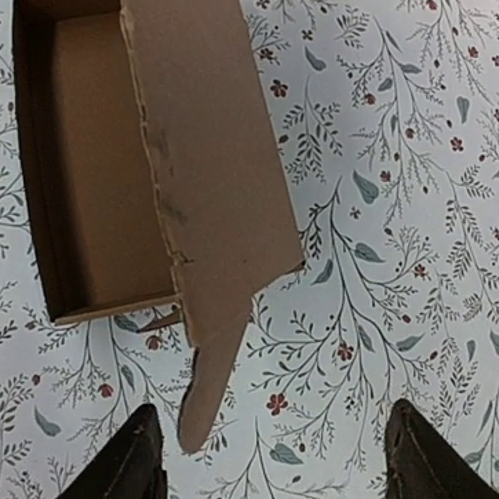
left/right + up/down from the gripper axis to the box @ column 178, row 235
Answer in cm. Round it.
Go 2 cm left and 3 cm up.
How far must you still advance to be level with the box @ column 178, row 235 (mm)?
Looks like 28 mm.
